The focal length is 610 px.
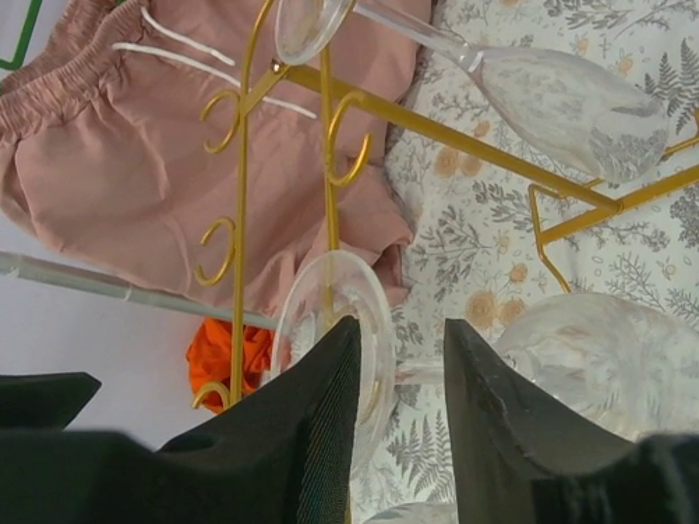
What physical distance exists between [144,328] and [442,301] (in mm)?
459

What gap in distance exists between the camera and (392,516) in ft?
1.00

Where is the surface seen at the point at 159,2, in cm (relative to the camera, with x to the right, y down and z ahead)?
(-16.9, -23.4, 55.4)

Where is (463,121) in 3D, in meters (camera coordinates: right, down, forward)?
(0.129, -0.156, 0.663)

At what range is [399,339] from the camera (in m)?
0.67

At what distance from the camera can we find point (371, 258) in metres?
0.66

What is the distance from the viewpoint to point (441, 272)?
0.64 m

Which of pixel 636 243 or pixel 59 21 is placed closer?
pixel 636 243

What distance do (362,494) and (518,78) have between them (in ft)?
1.71

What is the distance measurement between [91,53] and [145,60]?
48mm

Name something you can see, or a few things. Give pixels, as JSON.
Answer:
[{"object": "wine glass", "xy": [610, 360]}]

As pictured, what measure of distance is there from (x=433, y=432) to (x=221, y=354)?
1.217 feet

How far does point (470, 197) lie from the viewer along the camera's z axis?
2.069 feet

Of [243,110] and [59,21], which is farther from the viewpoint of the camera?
[59,21]

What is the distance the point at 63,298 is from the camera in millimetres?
806

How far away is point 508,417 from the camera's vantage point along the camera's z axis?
3.17 inches

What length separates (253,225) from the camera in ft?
2.12
